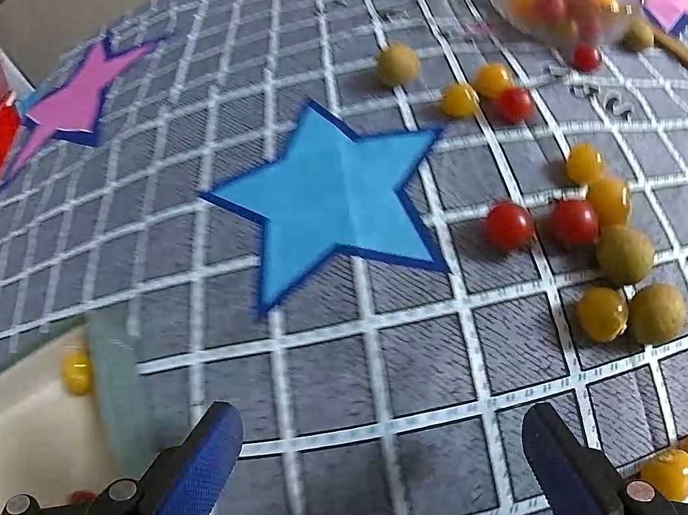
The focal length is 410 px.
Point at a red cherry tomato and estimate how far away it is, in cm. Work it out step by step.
Position in the image: (510, 225)
Opposite edges: (501, 202), (516, 248)
Size in pixels = √((516 - 501)² + (248 - 202)²) = 48 px
True size ≈ 2.0 cm
Distance = focal length × true size / size in pixels = 410 × 2.0 / 48 = 17.1 cm
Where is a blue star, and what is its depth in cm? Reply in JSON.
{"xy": [331, 195], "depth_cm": 19.4}
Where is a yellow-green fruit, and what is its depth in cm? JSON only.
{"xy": [624, 248], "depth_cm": 14.7}
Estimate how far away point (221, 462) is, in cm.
9.5
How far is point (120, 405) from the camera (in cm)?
13.9
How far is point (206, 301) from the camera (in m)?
0.179
